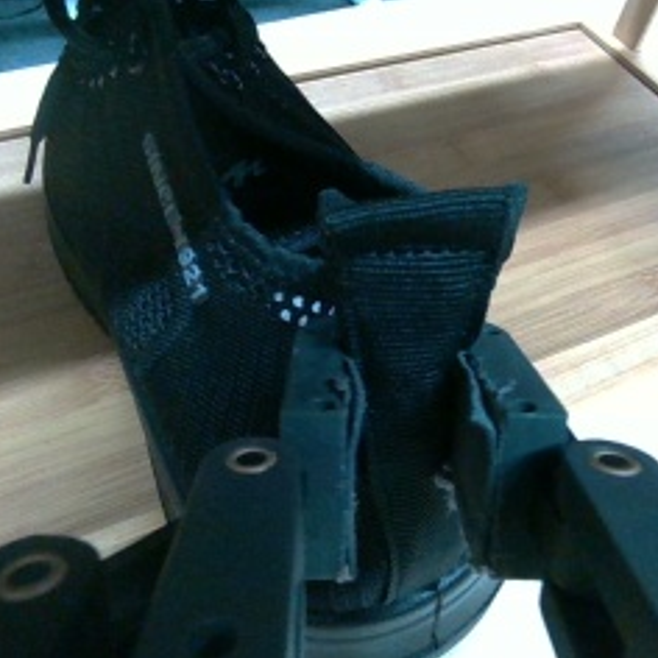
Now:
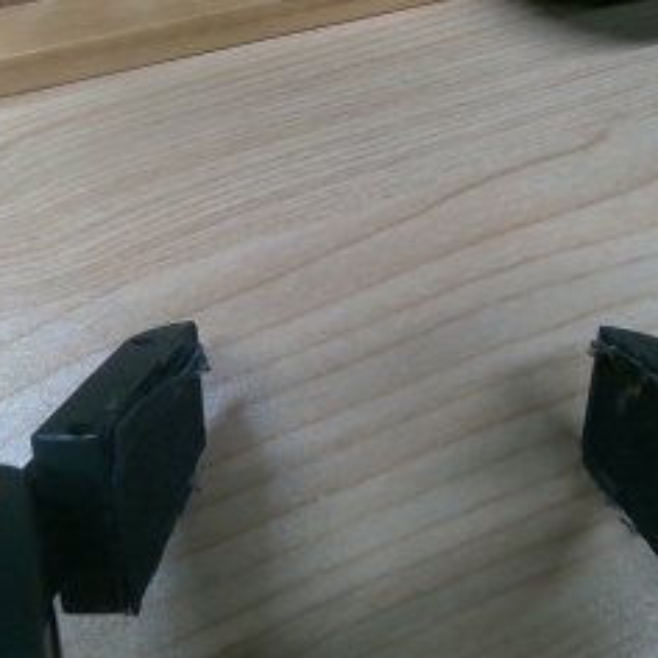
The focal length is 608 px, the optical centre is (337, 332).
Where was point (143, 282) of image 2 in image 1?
out of view
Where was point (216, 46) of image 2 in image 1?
out of view
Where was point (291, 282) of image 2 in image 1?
out of view
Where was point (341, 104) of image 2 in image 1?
out of view
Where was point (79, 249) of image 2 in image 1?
out of view
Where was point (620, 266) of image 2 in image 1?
out of view
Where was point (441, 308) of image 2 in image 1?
out of view
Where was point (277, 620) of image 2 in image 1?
out of view
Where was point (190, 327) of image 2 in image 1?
on the gripper
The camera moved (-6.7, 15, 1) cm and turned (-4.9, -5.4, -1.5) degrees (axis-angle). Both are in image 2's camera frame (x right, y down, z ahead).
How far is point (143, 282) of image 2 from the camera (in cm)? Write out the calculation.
Same point in image 1: out of view, so can't triangulate
Depth ~ 12.5 cm
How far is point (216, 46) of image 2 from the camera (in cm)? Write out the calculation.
Same point in image 1: out of view, so can't triangulate
Depth ~ 15.6 cm
